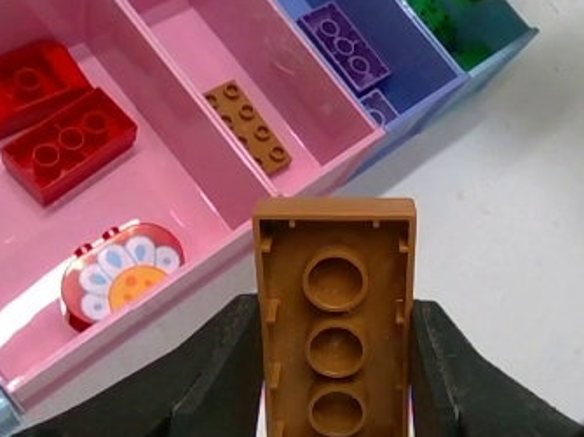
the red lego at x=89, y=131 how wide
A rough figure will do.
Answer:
~4cm
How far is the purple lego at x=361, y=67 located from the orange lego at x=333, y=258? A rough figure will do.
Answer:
~34cm
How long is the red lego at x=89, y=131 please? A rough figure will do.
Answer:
~7cm
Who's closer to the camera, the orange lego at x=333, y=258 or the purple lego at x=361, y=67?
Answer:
the orange lego
